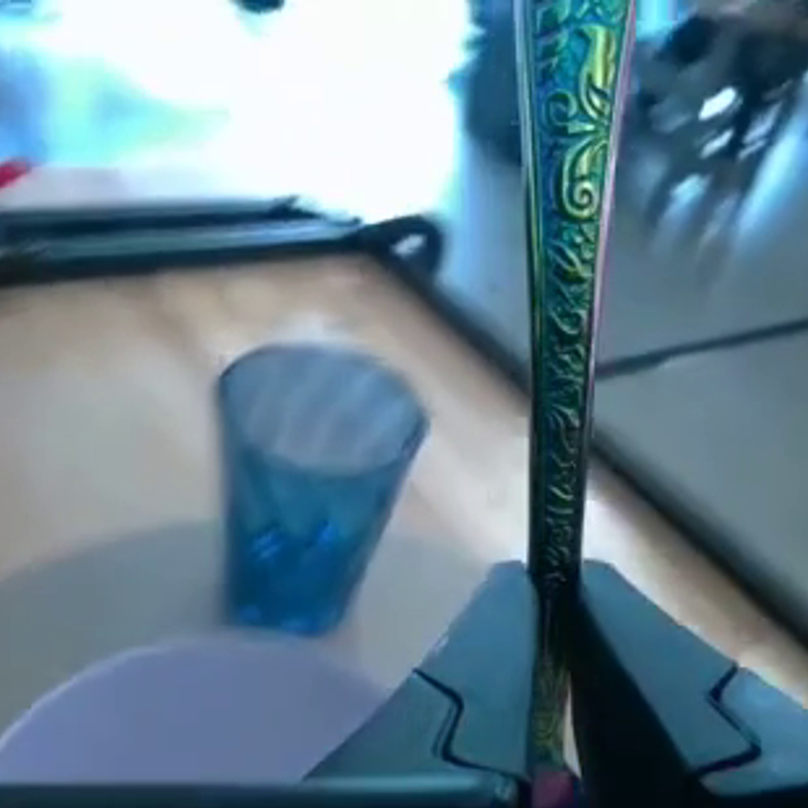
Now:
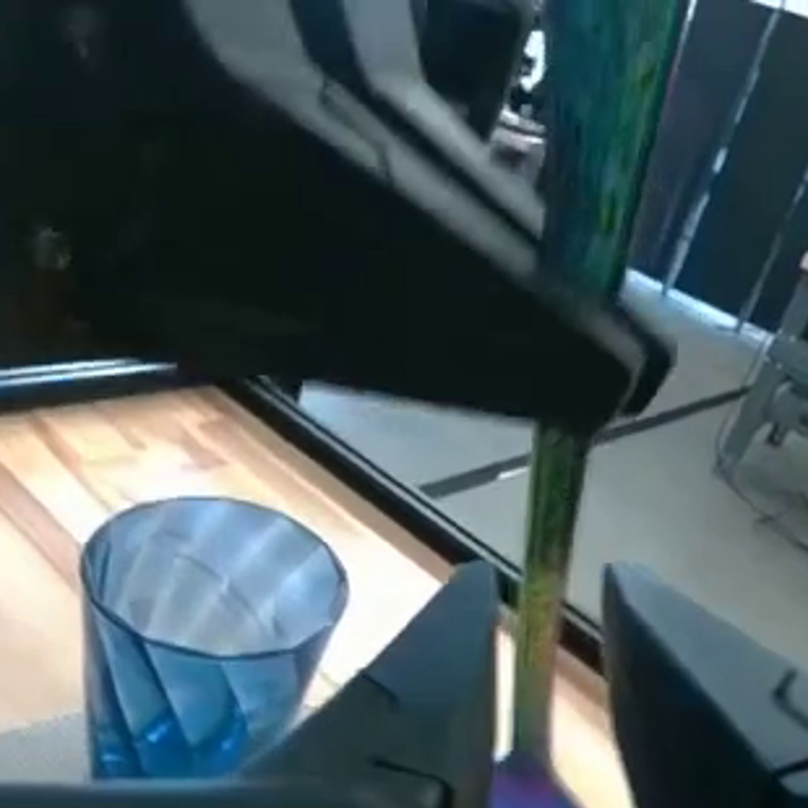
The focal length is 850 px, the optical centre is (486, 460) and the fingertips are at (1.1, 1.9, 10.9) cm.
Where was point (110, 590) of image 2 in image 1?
[241, 414]
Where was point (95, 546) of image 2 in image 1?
[228, 378]
